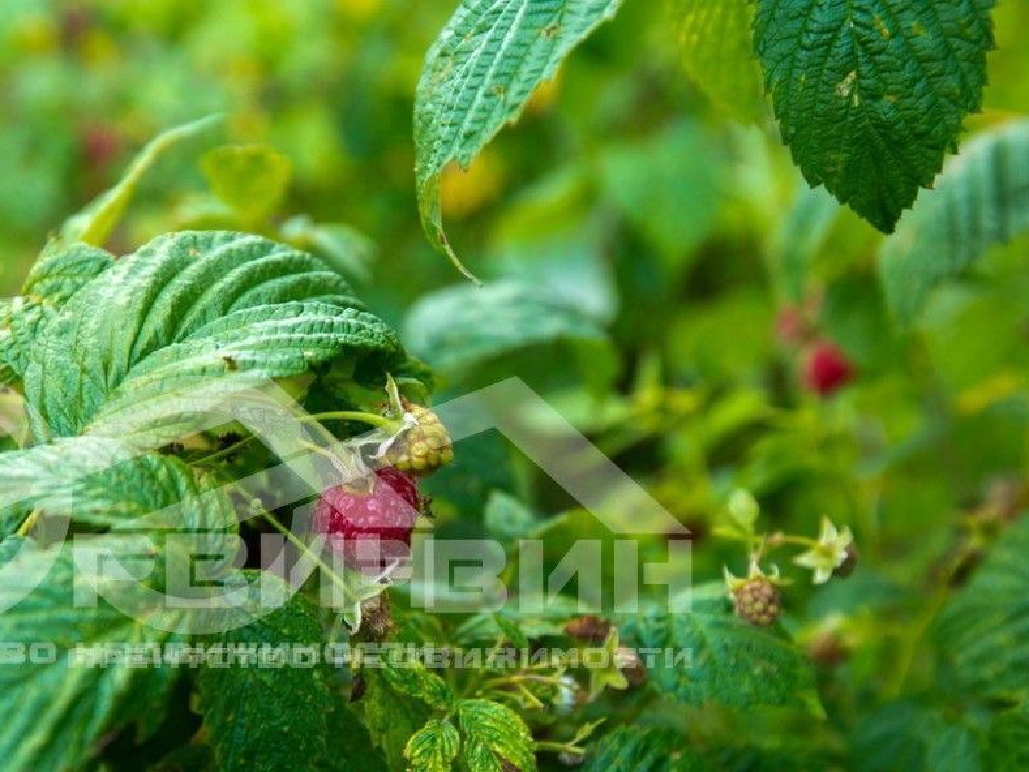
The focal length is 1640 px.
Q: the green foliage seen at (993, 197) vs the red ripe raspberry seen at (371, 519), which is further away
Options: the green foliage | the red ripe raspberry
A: the green foliage
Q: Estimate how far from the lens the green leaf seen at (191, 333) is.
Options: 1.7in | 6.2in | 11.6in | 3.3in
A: 11.6in
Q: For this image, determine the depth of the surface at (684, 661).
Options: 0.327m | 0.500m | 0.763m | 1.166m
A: 0.327m
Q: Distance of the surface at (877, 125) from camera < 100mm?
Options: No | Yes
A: No
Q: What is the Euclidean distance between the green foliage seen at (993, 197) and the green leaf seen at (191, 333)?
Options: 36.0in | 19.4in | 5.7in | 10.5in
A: 10.5in
